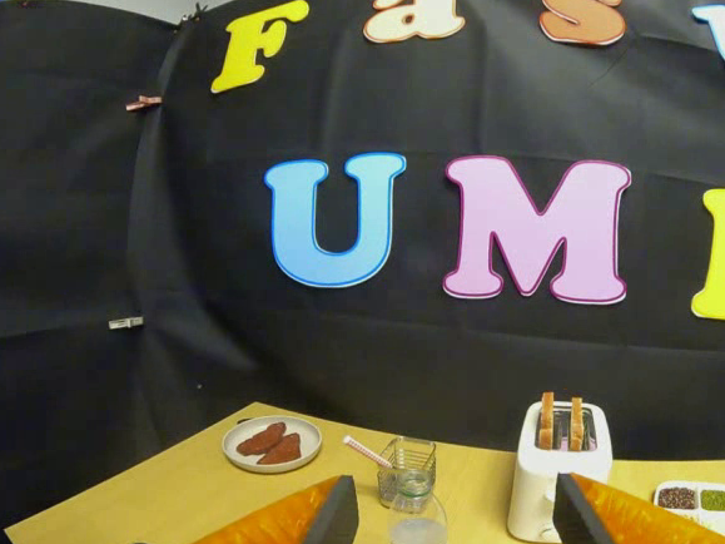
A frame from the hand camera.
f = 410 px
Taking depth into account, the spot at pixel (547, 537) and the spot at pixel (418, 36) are 108.4 centimeters apart.
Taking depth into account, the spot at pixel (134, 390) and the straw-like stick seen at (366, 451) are 91.6 centimeters apart.
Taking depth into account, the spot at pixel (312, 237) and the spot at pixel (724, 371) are 91.6 centimeters apart.
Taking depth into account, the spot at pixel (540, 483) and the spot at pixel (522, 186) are 57.2 centimeters apart.
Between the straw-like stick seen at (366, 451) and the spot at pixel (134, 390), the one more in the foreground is the straw-like stick seen at (366, 451).
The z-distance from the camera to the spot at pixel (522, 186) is 69.8 centimeters.
